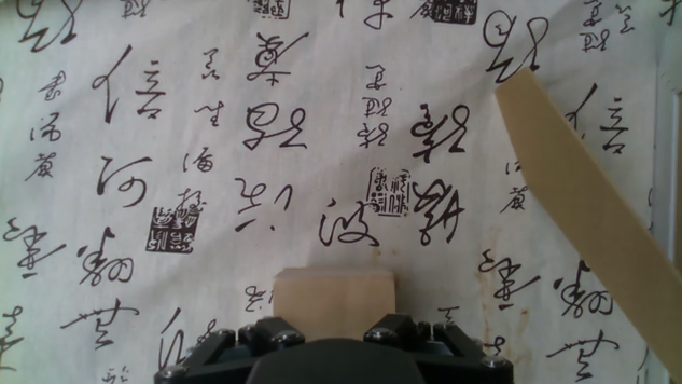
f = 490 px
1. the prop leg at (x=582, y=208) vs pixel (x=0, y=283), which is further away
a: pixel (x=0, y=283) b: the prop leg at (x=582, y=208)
a
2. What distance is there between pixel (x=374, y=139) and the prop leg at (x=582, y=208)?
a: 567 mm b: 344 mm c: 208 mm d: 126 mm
d
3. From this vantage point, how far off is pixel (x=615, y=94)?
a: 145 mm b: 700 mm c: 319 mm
c
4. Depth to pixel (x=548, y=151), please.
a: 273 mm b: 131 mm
a
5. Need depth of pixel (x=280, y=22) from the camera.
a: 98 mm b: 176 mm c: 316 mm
c
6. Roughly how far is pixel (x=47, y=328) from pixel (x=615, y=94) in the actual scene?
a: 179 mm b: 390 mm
b
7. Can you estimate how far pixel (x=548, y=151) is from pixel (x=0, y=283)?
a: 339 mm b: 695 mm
a
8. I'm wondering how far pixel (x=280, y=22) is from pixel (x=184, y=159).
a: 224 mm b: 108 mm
b
